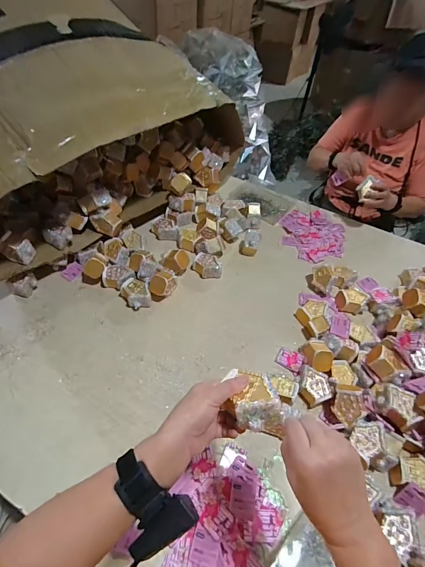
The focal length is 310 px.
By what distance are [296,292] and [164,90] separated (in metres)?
0.661

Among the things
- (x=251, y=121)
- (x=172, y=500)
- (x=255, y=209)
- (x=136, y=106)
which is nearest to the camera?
(x=172, y=500)

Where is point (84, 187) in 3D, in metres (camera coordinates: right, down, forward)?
(-0.363, -0.271, 0.876)

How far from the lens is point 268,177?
2.229m

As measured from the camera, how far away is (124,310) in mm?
822

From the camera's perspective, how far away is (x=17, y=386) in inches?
26.76

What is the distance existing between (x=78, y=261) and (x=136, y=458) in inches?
27.08

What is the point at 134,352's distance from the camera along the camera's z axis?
0.752m

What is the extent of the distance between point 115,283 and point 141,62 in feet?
1.931

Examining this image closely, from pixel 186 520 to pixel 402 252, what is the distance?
3.488 ft

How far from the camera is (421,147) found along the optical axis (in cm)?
108.3

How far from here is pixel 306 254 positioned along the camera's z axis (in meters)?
1.005

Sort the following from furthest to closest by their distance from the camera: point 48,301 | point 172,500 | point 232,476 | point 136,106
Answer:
point 48,301 > point 136,106 > point 232,476 > point 172,500

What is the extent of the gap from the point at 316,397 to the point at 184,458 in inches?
16.02

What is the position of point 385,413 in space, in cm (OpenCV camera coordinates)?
(35.3, 26.5, 63.2)

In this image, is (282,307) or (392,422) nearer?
(392,422)

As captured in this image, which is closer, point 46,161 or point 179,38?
point 46,161

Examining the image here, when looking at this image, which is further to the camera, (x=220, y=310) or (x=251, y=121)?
(x=251, y=121)

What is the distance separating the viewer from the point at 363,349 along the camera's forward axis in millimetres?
760

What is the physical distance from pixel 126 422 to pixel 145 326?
0.233m

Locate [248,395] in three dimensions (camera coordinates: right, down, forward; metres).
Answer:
(0.046, 0.143, 0.395)

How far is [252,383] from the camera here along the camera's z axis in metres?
0.406

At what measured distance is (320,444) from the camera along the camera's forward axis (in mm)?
318
